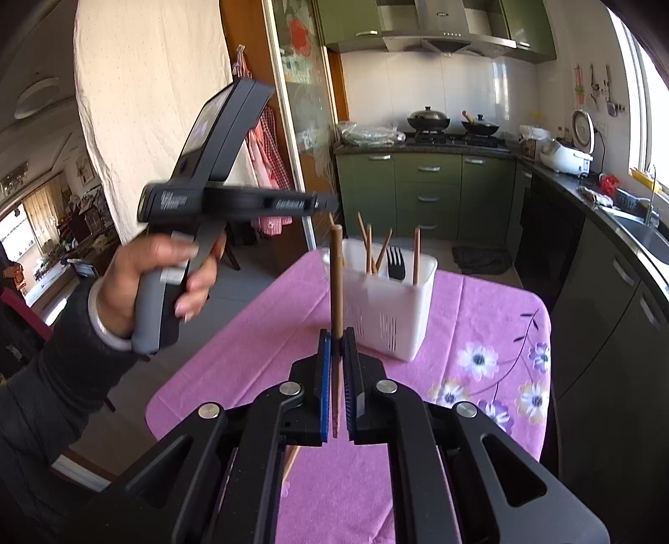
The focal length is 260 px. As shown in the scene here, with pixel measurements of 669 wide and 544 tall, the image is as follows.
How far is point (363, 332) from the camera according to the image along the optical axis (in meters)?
0.384

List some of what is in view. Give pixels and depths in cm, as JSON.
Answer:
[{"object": "white caddy", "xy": [387, 310], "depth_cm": 32.2}, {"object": "black fork", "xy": [395, 263], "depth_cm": 34.5}]

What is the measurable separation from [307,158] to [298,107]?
1.018 feet

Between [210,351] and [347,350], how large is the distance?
1.407ft

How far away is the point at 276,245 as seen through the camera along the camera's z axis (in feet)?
5.234

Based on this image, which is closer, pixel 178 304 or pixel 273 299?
pixel 178 304

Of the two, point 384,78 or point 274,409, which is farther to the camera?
point 384,78

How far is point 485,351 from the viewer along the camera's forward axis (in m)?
0.351

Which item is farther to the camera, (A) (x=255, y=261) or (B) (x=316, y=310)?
(A) (x=255, y=261)

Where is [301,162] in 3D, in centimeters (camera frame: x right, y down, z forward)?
(-16.6, -60.2, 127.5)

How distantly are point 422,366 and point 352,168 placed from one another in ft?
5.288

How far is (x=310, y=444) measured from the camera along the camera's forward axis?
6.5 cm

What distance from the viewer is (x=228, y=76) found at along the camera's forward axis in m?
0.954

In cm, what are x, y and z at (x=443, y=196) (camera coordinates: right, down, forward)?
(77.3, -55.2, 162.2)

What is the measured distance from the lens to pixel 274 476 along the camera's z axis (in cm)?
4.7

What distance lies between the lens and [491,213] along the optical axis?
156.0cm

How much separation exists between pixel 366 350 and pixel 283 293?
235 millimetres

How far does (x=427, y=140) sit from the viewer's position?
1.565 m
